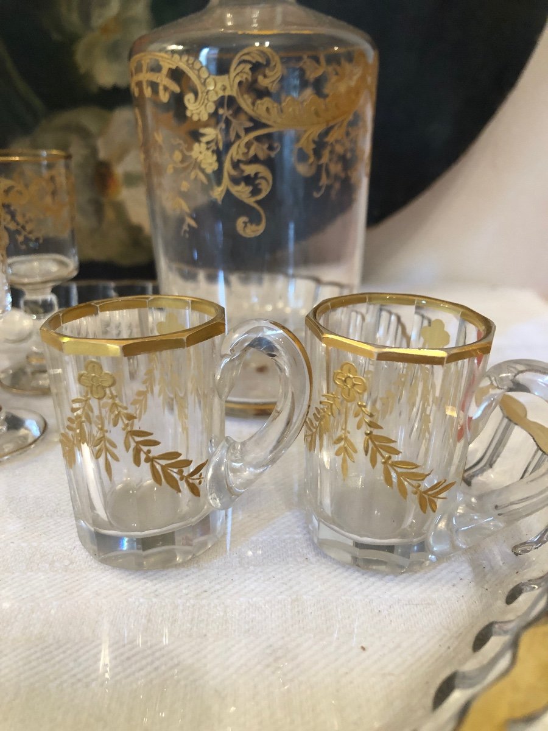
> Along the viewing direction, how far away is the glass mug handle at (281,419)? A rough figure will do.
Maybe 17 centimetres.
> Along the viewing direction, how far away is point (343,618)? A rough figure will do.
Maybe 16 centimetres.
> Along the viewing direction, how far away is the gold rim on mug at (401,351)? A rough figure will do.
Maybe 15 centimetres.
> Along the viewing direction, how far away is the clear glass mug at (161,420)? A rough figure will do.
Maybe 17 centimetres.
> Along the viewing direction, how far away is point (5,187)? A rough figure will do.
Maybe 25 centimetres.
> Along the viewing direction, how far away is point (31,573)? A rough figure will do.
Maybe 17 centimetres.
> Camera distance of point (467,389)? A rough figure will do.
Around 16 centimetres.
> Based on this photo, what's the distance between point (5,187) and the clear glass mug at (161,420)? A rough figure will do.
12 centimetres
